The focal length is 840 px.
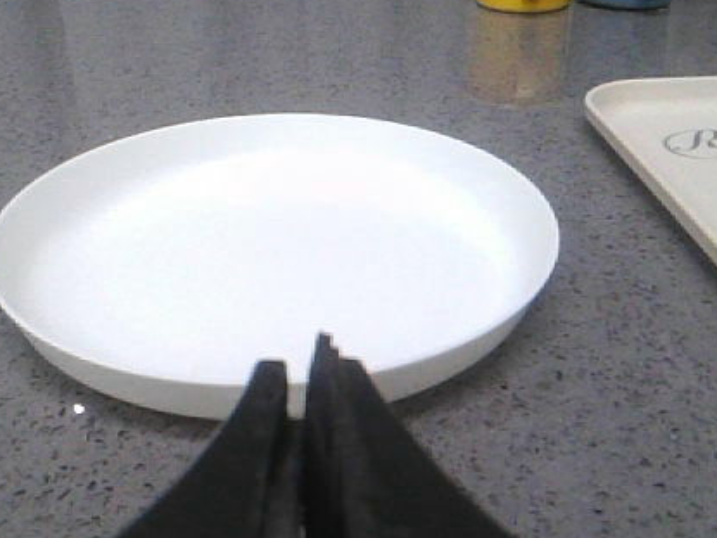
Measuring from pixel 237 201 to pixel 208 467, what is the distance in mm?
252

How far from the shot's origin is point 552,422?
224 millimetres

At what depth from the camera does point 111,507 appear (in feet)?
0.640

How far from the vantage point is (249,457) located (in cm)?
9.1

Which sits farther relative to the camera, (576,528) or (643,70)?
(643,70)

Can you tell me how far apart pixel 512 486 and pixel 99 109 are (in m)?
0.318

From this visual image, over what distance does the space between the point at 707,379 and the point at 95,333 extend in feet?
0.570

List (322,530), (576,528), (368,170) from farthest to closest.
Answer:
(368,170) → (576,528) → (322,530)

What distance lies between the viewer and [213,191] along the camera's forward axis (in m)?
0.340

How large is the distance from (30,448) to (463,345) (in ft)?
0.368

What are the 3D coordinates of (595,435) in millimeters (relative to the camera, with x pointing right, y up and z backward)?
(59, -41, -220)

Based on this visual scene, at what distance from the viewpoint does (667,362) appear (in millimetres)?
247

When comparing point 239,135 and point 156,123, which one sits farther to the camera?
point 156,123

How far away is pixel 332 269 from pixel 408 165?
7.7cm

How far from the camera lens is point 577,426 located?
0.222 metres

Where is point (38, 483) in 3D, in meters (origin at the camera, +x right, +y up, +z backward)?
(-0.076, -0.051, -0.201)

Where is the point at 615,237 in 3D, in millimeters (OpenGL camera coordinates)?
(93, 11, -313)

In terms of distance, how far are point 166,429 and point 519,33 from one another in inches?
16.72

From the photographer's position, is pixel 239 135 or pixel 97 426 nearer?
pixel 97 426

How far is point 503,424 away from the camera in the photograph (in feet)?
0.730

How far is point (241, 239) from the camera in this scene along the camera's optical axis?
0.307 metres

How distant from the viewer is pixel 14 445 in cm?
21.2

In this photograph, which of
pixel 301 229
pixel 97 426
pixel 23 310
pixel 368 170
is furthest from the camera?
pixel 368 170
